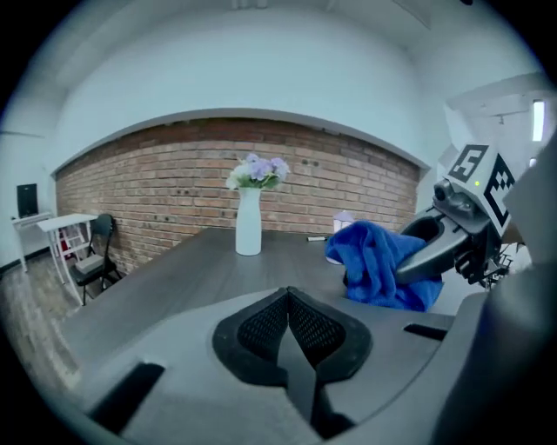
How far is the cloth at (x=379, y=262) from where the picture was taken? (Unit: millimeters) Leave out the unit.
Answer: 109
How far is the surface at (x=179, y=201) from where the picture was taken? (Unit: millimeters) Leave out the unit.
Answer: 709
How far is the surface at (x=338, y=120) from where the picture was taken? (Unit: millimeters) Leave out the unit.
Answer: 592
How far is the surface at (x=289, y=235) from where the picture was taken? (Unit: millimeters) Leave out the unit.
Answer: 745
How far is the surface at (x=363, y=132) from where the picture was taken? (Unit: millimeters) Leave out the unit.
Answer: 626
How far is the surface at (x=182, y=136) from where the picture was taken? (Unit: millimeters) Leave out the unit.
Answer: 630
